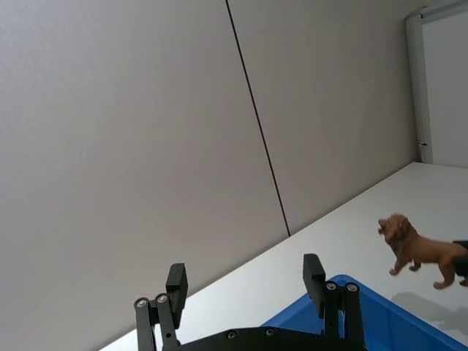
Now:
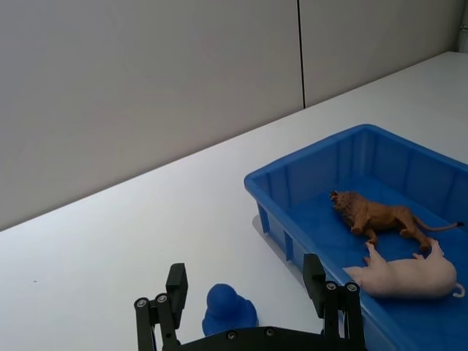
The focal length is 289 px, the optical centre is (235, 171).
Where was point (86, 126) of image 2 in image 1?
[76, 294]
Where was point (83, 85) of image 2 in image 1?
[74, 257]
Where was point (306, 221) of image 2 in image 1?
out of view
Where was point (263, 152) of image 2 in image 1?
[252, 296]
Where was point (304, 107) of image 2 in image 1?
[289, 234]
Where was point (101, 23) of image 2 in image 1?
[91, 202]
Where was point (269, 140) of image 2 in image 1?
[257, 280]
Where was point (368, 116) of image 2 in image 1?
[349, 243]
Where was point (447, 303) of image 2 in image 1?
out of view
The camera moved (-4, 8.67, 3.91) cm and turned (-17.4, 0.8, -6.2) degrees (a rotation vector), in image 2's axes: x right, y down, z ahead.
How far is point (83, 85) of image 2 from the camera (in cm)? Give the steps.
Match in image 1: (74, 257)
Lens distortion: small
With the camera's turn undone = (74, 257) rotated by (17.4, -0.8, 6.2) degrees = (71, 150)
Parallax in y = 150 - 85 = 65 px
Pixels from centre = 150 - 171 = -21 px
Depth = (focal length * move down - pixels from centre * move ahead) / parallax = (289 * 8.67 - (-21) * 3.91) / 65 = (2505.63 - (-82.11)) / 65 = 2587.74 / 65 = 39.8 cm
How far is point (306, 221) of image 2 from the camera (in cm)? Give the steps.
Match in image 1: out of view, so can't triangulate
Depth ≈ 32.6 cm
